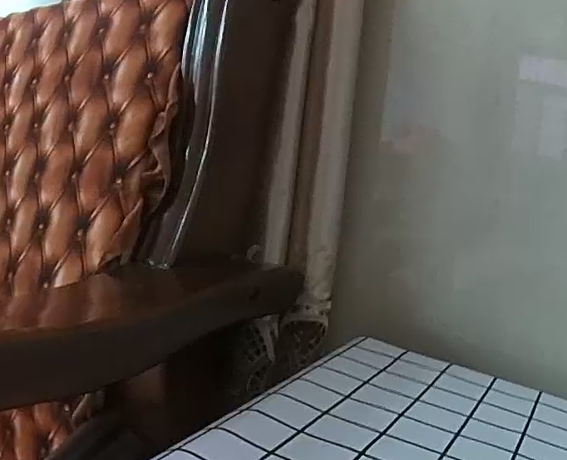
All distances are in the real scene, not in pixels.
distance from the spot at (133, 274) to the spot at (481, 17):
42.5 centimetres
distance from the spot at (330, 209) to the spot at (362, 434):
28.7 centimetres
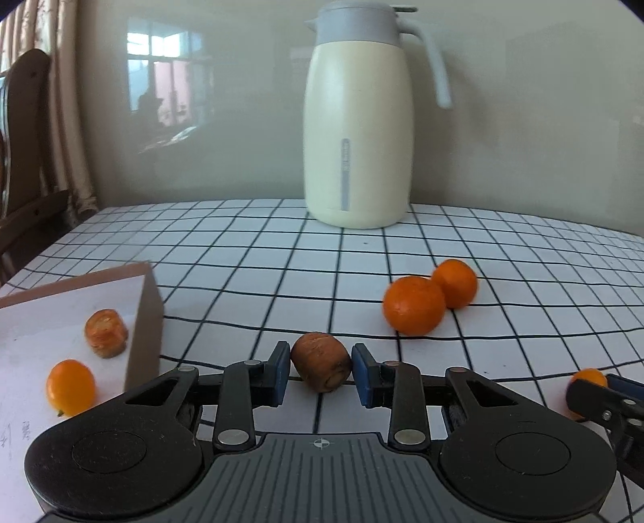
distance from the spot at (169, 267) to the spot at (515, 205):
51.7 centimetres
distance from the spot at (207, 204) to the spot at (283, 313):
29.5 centimetres
